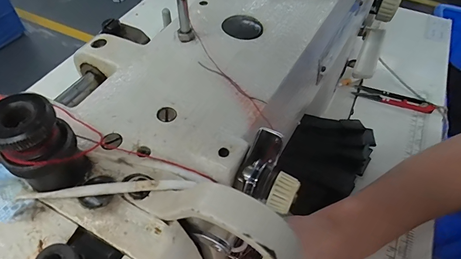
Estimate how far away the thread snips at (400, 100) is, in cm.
43.0
